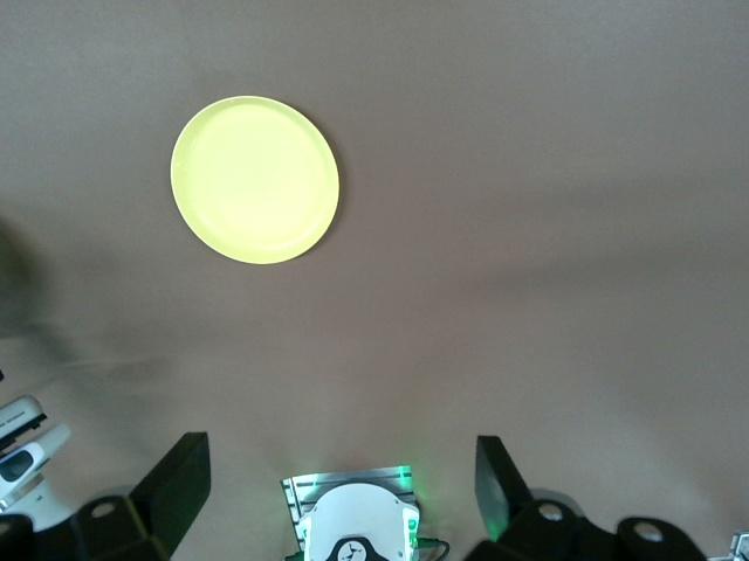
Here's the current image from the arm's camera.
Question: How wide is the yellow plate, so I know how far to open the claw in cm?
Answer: about 18.4 cm

